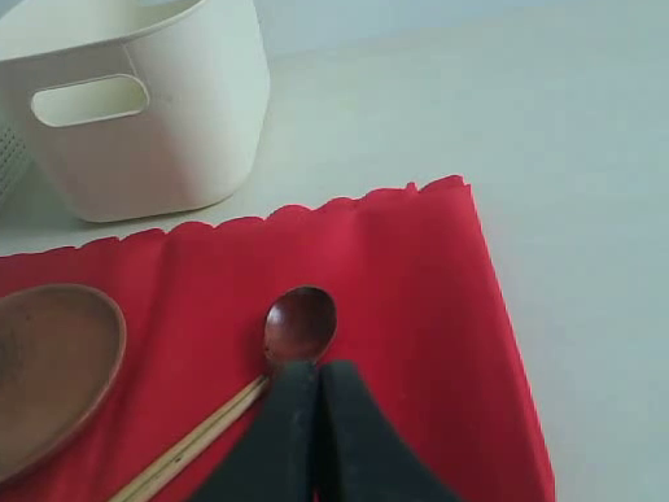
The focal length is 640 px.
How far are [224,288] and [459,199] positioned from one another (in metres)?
0.159

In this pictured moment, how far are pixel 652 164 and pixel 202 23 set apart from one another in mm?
302

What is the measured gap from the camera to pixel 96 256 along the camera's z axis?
1.496 feet

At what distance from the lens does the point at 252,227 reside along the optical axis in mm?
442

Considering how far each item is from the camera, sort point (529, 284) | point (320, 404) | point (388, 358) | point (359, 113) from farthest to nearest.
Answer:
point (359, 113), point (529, 284), point (388, 358), point (320, 404)

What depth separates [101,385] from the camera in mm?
344

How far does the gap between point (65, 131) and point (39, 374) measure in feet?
0.539

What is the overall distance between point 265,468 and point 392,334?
266mm

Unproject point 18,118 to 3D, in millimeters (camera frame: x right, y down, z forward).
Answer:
(-213, -89, 426)

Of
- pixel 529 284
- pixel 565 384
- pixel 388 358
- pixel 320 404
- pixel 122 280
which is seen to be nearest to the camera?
pixel 320 404

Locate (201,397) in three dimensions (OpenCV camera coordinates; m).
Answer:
(-0.070, 0.077, 0.337)

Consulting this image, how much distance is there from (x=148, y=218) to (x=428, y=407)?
28.0 centimetres

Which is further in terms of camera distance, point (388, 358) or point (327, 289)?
point (327, 289)

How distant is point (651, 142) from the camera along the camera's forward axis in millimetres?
434

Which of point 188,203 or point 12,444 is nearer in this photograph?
point 12,444

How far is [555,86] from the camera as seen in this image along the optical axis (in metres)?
0.514

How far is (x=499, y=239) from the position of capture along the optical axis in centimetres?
39.0

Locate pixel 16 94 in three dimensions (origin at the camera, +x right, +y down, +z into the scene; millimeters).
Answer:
(-208, -102, 411)

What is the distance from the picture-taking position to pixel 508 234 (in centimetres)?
39.2

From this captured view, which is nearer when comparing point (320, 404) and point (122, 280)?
point (320, 404)

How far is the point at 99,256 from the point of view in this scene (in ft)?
1.493

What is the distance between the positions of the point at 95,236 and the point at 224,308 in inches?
6.36

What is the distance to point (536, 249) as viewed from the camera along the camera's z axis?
37.7 cm
